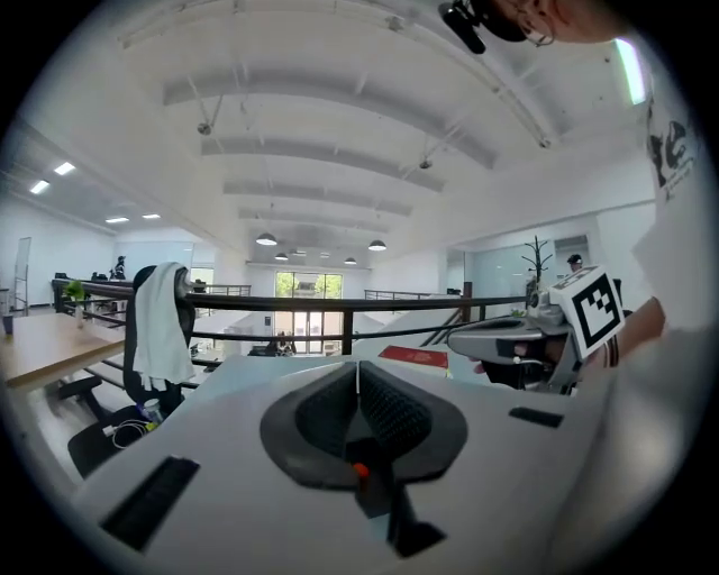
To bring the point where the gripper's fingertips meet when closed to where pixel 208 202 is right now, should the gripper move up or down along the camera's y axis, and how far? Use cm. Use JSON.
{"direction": "up", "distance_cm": 205.0}

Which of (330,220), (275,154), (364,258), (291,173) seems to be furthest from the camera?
(364,258)

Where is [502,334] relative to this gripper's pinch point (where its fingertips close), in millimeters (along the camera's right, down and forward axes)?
(155, 3, 43)

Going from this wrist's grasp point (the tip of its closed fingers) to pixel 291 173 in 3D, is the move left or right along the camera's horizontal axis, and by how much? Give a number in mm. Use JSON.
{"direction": "left", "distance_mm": 1644}

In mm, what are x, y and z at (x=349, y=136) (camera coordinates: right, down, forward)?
(-153, -2762, 2563)

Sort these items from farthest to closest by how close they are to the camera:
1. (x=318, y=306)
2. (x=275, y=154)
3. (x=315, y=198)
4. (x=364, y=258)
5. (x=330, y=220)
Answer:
1. (x=364, y=258)
2. (x=330, y=220)
3. (x=315, y=198)
4. (x=275, y=154)
5. (x=318, y=306)

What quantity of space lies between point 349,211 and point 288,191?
2043 mm

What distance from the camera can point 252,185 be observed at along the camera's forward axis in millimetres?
3848

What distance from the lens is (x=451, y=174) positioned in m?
3.322

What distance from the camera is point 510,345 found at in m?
0.141

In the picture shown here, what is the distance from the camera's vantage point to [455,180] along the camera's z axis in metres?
3.511

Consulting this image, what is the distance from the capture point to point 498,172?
2.658 meters

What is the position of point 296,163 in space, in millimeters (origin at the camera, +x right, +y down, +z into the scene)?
(-1400, -2731, 3219)

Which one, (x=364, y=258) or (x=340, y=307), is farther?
(x=364, y=258)

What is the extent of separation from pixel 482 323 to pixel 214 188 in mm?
5436

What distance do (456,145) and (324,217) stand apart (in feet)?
14.593

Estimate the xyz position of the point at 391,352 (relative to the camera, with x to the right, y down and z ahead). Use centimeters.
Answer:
(14.9, 30.5, 72.1)

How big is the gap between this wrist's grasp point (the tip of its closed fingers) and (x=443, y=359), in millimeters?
665

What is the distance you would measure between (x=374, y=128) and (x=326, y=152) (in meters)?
1.144

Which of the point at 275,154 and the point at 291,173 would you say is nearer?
the point at 275,154

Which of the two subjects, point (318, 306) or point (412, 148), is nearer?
point (318, 306)

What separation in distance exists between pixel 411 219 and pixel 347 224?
2.258 meters

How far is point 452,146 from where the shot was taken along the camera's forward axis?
2319mm

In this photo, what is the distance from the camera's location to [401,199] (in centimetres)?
477.6

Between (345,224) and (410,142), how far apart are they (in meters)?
3.586

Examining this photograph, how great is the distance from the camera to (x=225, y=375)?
48.7cm

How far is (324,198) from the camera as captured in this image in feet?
14.769
